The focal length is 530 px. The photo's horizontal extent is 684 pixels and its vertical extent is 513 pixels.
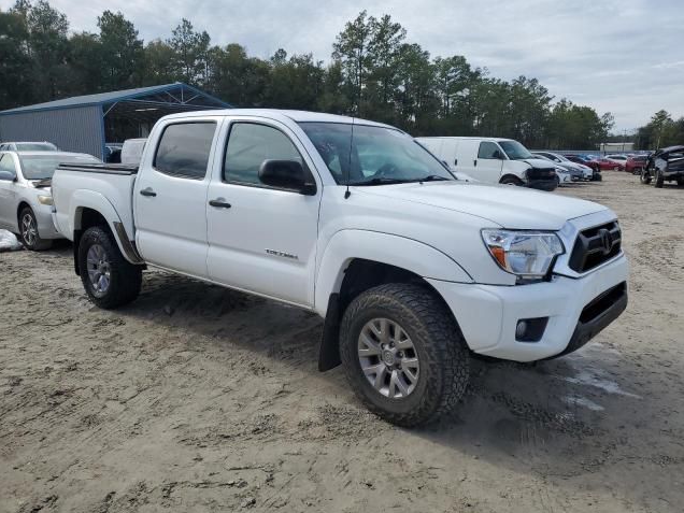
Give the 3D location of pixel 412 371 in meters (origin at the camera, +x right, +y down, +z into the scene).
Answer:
(0.42, 0.69, 3.17)

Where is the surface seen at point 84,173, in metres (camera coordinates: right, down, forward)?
(-2.63, -0.84, 5.40)

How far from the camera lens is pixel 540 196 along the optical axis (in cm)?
358

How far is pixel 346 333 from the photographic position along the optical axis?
3.39 meters

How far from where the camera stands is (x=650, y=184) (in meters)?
26.9

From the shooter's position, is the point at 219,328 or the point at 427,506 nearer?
the point at 427,506

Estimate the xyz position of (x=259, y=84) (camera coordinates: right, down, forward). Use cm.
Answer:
(-1035, -2165, 6665)

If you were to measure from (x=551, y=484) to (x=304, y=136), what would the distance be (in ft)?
8.67

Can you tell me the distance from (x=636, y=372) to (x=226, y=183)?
3.53 m

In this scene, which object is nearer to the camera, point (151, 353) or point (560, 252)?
point (560, 252)

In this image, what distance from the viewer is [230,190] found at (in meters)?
4.04

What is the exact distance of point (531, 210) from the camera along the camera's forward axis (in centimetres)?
309

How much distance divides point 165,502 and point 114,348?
2.22 metres

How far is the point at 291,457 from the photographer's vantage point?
2960mm

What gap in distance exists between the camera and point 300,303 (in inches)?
147

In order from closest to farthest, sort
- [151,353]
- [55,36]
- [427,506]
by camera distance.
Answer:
1. [427,506]
2. [151,353]
3. [55,36]

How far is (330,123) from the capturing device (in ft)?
13.6

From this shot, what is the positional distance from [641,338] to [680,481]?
7.82ft

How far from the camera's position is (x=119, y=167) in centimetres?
528

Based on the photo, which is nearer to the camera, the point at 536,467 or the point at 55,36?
the point at 536,467

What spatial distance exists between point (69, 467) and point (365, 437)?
1638mm

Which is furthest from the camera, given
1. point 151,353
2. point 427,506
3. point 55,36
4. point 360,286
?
point 55,36

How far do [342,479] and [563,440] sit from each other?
1.38 m
